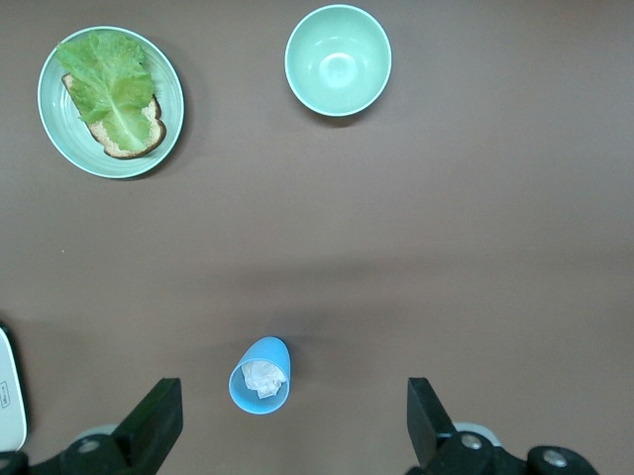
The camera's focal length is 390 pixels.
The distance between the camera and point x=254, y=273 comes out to 58 centimeters.
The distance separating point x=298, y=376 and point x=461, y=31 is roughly 56 centimeters.
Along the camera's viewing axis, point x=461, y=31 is 53 centimeters out.
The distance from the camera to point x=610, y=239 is 57 centimeters.
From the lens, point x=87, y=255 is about 58 centimeters away.
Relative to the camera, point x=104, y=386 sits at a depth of 61 centimeters.
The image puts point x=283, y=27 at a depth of 53 centimeters.
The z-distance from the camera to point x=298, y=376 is 61 centimeters.
